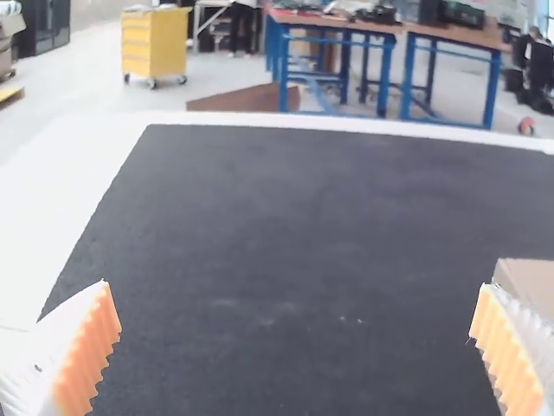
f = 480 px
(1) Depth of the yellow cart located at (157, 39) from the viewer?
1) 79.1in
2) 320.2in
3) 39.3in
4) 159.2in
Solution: 4
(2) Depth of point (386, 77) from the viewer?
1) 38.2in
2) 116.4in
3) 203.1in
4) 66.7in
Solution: 2
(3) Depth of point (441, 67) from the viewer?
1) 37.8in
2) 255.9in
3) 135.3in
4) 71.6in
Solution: 2
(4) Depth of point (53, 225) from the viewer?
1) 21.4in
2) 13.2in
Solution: 1
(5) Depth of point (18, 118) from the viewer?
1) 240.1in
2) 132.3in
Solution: 2
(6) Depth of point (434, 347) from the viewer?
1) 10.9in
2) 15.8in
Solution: 2
